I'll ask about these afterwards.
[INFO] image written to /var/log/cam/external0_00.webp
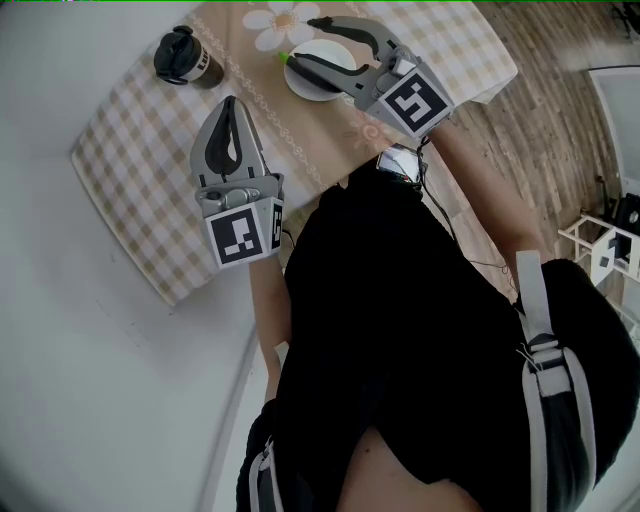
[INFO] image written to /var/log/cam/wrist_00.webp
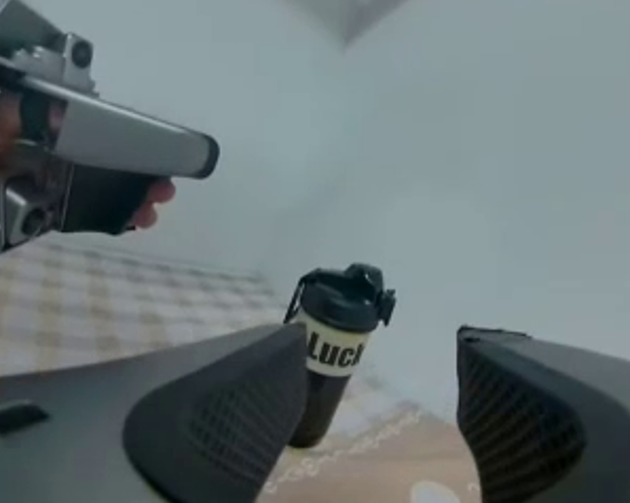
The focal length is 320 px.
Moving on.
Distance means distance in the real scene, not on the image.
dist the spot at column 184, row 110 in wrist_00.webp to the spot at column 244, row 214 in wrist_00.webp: 29.1 cm
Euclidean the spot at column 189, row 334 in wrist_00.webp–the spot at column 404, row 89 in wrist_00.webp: 62.7 cm
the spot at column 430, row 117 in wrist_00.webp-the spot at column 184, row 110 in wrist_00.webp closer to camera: the spot at column 430, row 117 in wrist_00.webp
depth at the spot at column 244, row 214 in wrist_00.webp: 82.4 cm
